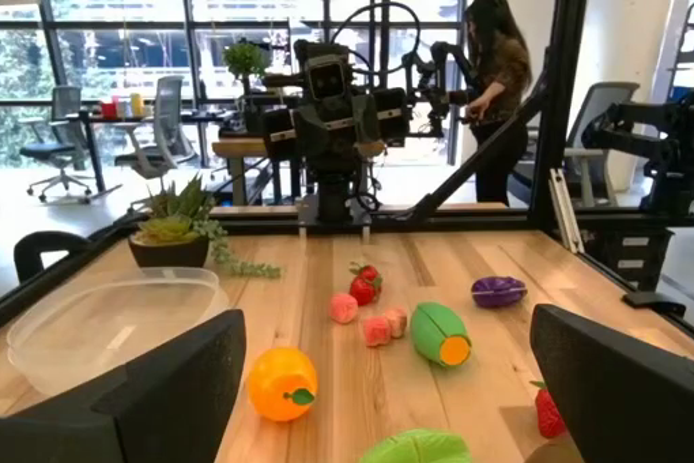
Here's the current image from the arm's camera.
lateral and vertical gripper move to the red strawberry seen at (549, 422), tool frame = Right by 14 centimeters / down by 17 centimeters
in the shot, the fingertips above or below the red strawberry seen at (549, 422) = Above
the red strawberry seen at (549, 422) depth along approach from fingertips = 16 centimeters
